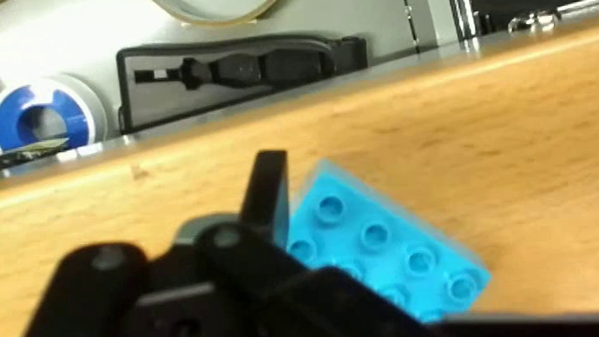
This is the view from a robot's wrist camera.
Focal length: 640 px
Query: How far do you reckon point (104, 53) is from the brick at (390, 243), in inches? Number only.
Result: 8.7
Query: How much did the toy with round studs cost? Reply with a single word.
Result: Unknown
Query: Tell me the distance from the viewpoint to the brick at (390, 243). [inches] Number only.
Result: 7.9
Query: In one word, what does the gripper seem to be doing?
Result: Grasping
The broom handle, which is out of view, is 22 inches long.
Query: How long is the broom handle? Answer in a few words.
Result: 22 inches
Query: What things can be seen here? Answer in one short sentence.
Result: There is a blue toy brick, a wooden surface, a black gripper, a blue and white roll, a black tool in a case and part of a ring-shaped roll.
Query: Is it point (142, 9) or point (389, 100) that's closer to the camera?
Result: point (389, 100)
